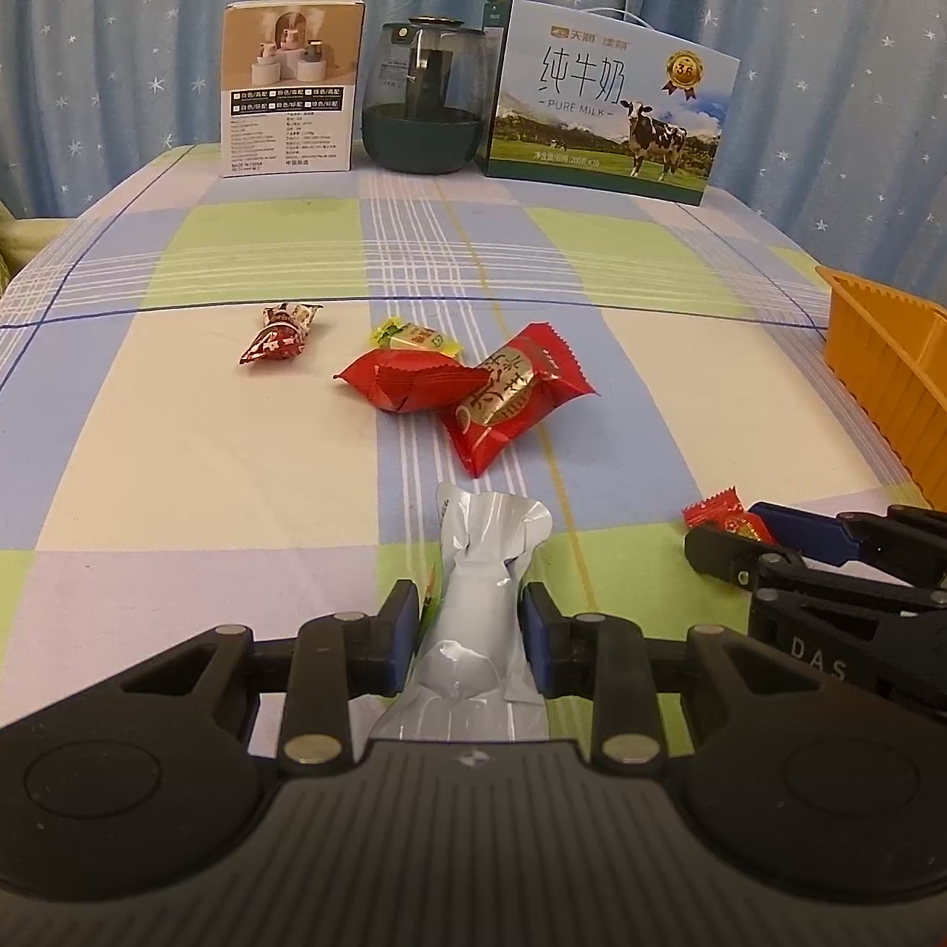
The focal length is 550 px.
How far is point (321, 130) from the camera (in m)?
0.45
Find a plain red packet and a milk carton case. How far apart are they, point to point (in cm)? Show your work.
Plain red packet: at (407, 383), depth ≈ 21.7 cm
Milk carton case: at (607, 103), depth ≈ 47.6 cm
Difference across the image ≈ 38.8 cm
Depth difference = 47.6 - 21.7 = 25.9 cm
Straight-line distance = √(difference across the image² + depth difference²) = √(38.8² + 25.9²) = 46.7 cm
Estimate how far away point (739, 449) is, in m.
0.27
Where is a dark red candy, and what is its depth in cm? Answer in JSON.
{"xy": [281, 333], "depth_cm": 25.8}
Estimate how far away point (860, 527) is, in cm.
17.1
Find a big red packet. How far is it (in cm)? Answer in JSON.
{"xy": [516, 398], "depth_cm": 22.3}
